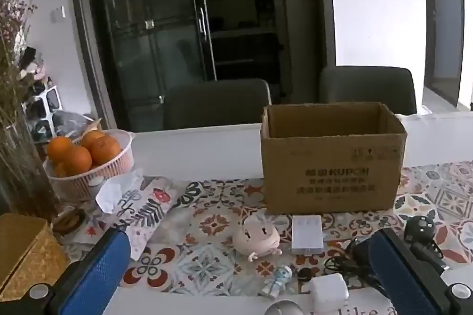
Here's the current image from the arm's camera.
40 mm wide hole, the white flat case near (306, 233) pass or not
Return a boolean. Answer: false
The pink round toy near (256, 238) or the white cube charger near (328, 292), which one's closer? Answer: the white cube charger
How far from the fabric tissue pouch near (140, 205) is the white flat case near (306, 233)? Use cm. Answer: about 28.3 cm
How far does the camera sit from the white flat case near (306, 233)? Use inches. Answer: about 17.1 in
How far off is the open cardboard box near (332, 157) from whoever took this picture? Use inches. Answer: about 17.0 in
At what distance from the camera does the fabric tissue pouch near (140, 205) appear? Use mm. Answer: about 472 mm
